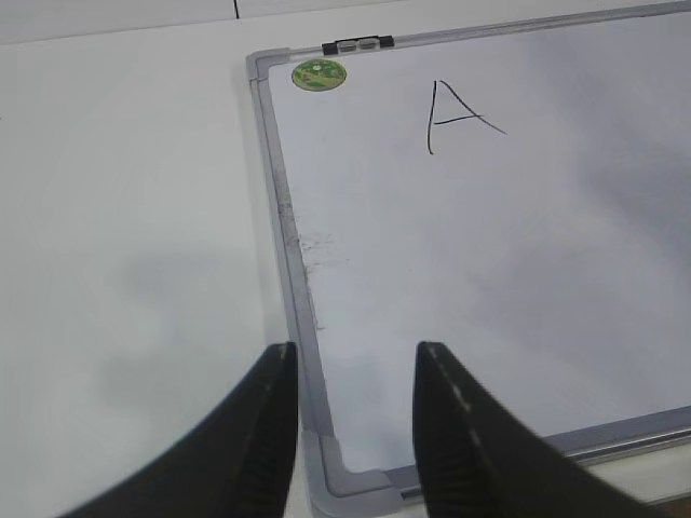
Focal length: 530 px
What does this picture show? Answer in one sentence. It shows a whiteboard with a grey frame lying on a white surface, with two dark gripper fingers reaching in from the bottom edge.
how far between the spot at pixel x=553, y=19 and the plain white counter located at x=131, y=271 Taking depth into account, the spot at pixel x=553, y=19 and the plain white counter located at x=131, y=271 are 51.2 centimeters apart.
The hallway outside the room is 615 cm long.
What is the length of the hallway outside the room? The hallway outside the room is 615 cm long.
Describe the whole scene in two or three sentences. A whiteboard with a grey frame lies on a plain white surface, and a letter A is drawn on it in thin black lines. A green oval sticker sits near one corner of the board, and there is a black and grey piece on the frame close by. Two dark gripper fingers point into the view from the bottom.
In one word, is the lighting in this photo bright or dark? Bright
